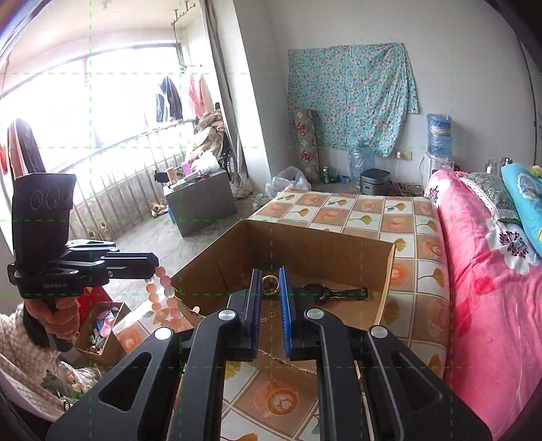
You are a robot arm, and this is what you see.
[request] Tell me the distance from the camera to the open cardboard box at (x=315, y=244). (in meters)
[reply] 0.36
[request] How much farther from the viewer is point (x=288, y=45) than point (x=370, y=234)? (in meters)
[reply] 1.12
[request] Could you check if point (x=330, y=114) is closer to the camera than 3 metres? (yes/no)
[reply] Yes.
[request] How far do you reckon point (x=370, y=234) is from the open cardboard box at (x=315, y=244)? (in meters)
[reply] 0.21
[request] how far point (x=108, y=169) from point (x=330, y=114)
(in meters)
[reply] 2.49
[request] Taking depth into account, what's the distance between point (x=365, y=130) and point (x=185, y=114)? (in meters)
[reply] 1.98
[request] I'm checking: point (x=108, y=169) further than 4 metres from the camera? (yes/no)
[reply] No.
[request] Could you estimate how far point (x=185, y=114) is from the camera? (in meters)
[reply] 2.07
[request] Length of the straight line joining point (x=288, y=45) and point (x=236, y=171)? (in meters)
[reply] 1.53
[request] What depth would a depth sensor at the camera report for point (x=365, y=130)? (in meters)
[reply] 1.72
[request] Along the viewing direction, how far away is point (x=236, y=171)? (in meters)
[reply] 2.11
